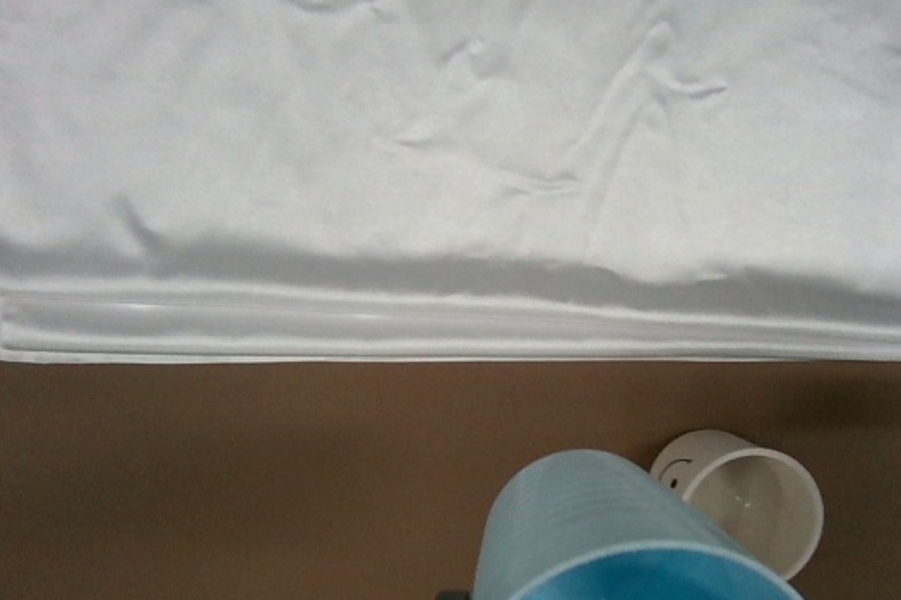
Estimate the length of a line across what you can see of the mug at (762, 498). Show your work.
Real size ≈ 10.8 cm
Edge pixels: (684, 436), (818, 543)
Size in pixels = √((818 - 684)² + (543 - 436)²) = 171 px
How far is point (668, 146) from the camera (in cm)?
45.1
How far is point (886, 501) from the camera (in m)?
0.506
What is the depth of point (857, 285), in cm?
47.2
